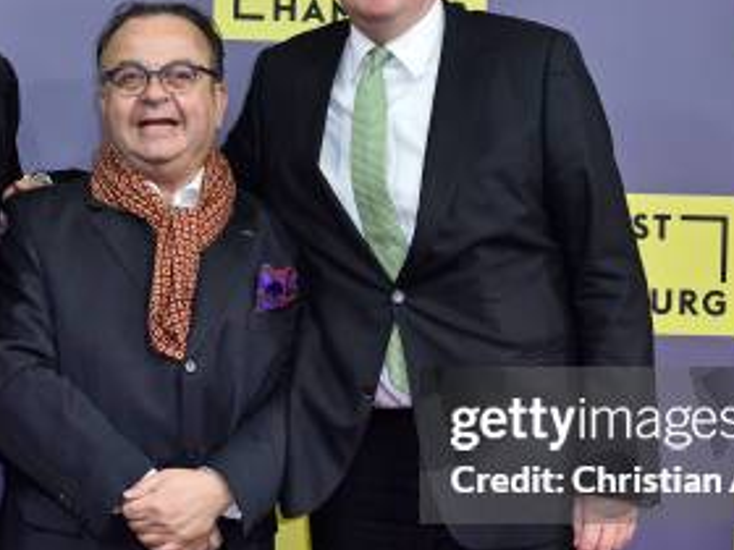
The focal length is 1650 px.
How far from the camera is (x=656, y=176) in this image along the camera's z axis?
2.93 m

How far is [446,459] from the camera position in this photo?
2132mm

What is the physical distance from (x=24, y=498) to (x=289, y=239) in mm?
481

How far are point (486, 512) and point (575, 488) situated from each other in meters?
0.13

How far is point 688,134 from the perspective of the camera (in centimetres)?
292

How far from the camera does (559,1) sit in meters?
2.88

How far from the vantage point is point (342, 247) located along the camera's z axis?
85.3 inches

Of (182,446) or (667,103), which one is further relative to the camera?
(667,103)

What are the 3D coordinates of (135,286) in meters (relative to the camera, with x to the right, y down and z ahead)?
(-0.29, 0.01, 2.03)

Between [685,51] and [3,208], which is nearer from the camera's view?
[3,208]

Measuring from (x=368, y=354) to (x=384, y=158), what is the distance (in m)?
0.26

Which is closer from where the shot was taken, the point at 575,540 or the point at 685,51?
the point at 575,540

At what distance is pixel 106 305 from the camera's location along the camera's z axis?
203 centimetres

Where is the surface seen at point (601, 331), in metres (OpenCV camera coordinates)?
(0.30, 0.07, 2.15)

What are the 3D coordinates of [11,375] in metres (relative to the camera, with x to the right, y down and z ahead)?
(-0.43, 0.12, 2.00)

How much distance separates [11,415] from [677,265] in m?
1.36

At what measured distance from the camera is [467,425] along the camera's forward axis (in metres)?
2.14

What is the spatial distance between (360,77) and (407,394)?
0.43m

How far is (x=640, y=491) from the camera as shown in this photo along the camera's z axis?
2178 millimetres

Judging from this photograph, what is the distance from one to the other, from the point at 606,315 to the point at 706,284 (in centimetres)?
84

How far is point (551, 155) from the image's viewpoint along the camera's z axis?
7.05 feet
